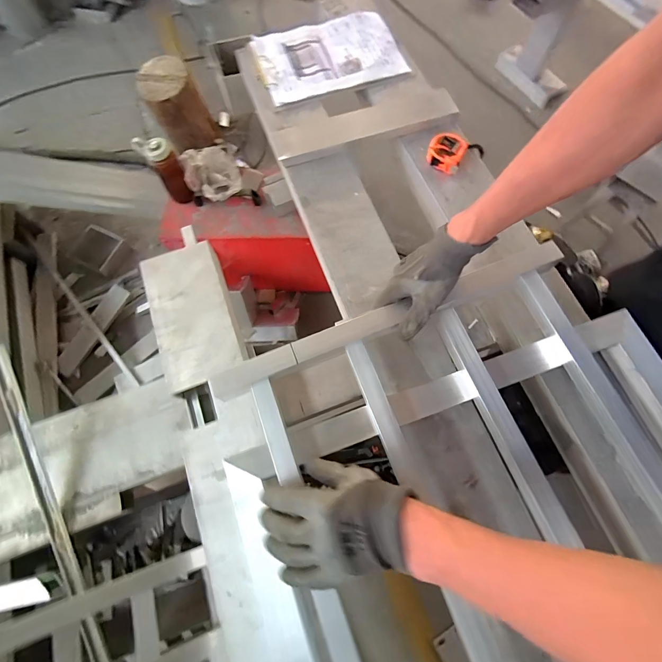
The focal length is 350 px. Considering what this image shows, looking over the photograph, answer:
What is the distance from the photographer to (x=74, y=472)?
0.541 m

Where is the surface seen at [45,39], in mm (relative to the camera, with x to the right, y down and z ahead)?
(-1519, -1547, 1864)

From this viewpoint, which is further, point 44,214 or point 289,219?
point 44,214

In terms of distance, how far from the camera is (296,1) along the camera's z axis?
1708 mm

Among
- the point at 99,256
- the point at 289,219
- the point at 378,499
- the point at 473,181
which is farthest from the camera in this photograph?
the point at 99,256

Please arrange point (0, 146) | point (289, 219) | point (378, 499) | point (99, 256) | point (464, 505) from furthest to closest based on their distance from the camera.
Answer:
point (0, 146) > point (99, 256) > point (289, 219) > point (464, 505) > point (378, 499)

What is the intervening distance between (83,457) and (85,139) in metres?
1.651

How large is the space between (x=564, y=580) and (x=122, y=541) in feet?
2.357

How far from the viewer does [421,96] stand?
2.282 ft

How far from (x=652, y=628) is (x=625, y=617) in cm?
1.2

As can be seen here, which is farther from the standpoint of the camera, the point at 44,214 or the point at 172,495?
the point at 44,214

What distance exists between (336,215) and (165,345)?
361mm

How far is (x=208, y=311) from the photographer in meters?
0.570

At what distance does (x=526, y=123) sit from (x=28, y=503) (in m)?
2.150

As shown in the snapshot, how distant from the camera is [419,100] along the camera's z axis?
0.691 meters

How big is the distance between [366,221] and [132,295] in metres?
1.083

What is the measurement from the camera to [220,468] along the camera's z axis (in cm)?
48.7

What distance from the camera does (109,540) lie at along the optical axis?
2.116 ft

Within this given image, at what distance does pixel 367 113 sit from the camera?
68.6cm

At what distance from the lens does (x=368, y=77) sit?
0.734m

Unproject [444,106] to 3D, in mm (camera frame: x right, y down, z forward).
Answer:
(218, -431, 672)

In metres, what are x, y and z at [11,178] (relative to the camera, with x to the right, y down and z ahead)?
(-1.050, -0.502, 1.152)

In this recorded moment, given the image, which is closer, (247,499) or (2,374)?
(247,499)
